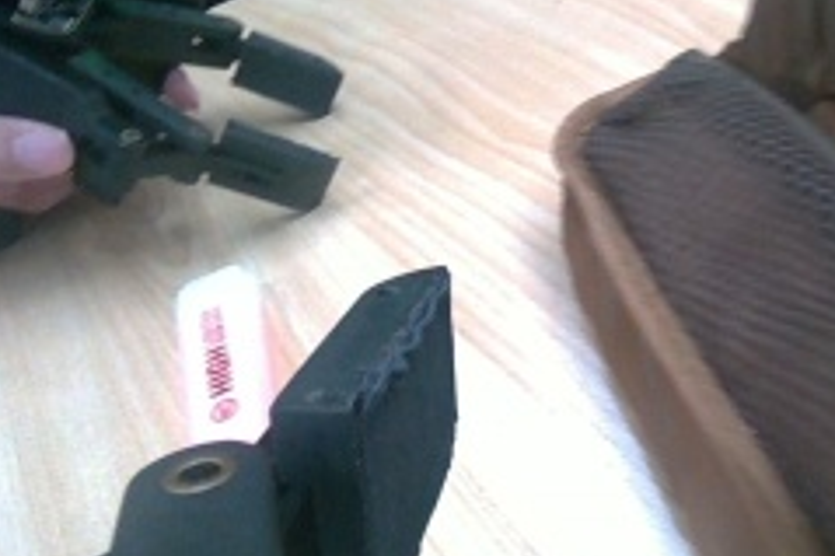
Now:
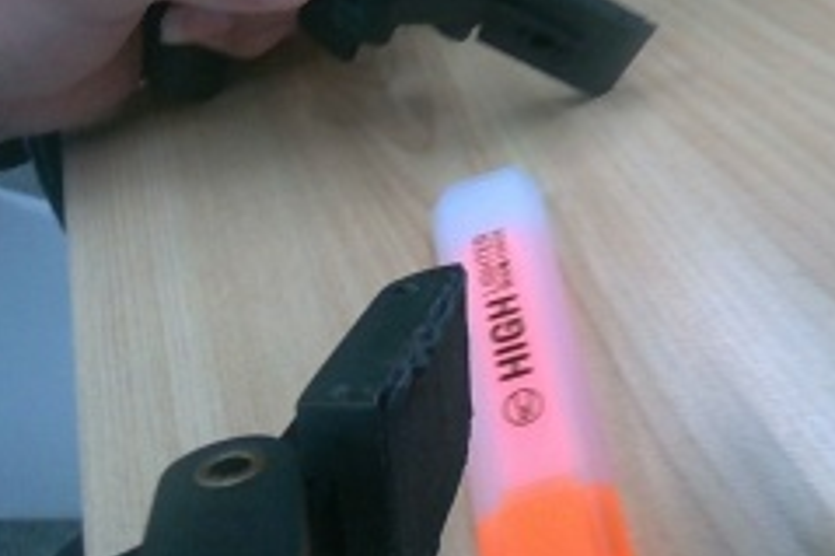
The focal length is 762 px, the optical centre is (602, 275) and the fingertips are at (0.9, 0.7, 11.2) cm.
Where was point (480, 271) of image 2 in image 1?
[203, 333]
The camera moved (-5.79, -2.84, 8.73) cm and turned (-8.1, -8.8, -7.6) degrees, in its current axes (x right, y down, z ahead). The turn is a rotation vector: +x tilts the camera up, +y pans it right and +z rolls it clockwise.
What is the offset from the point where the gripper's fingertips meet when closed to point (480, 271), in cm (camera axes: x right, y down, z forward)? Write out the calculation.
In image 1: (203, 333)
Lens distortion: small
Corrected for the turn = (203, 333) rotated by (8.1, 8.8, 7.6) degrees = (344, 182)
Parallax in x = 344 - 480 = -136 px
Pixels from centre = 344 - 602 = -258 px
Depth = (focal length * move right - pixels from centre * move ahead) / parallax = (762 * (-5.79) - (-258) * 8.73) / (-136) = (-4411.98 - (-2252.34)) / (-136) = -2159.64 / (-136) = 15.9 cm
Right of the camera = (x - centre x) * depth / focal length = (480 - 602) * 15.9 / 762 = -2.5 cm
Down from the camera = (y - centre y) * depth / focal length = (271 - 275) * 15.9 / 762 = -0.1 cm
From the fingertips = (right, down, depth) - fingertips = (-2.5, -0.1, 15.9) - (0.9, 0.7, 11.2) = (-3.4, -0.8, 4.7) cm
If I closed now, would that point be between the fingertips? no
